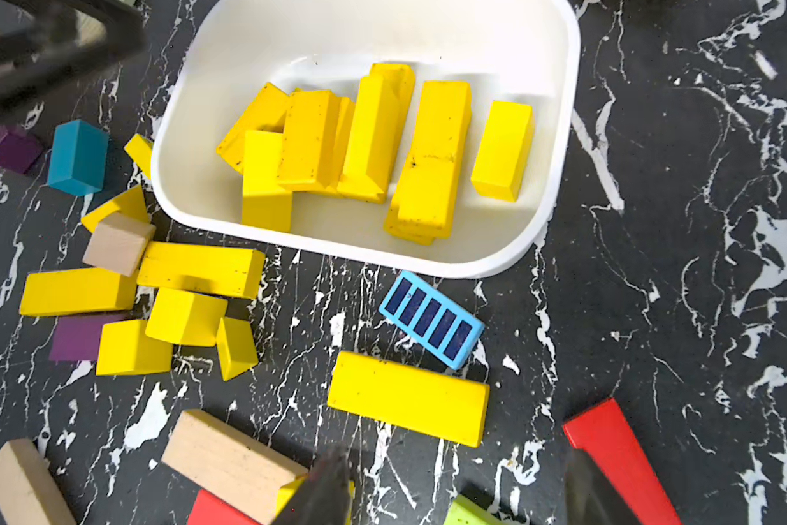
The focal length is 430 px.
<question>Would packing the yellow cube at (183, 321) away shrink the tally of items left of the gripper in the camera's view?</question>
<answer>yes</answer>
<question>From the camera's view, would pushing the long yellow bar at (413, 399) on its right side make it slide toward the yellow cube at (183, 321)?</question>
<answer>yes</answer>
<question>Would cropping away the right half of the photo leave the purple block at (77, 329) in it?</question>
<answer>yes</answer>
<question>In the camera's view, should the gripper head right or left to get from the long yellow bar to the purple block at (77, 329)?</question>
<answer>left</answer>
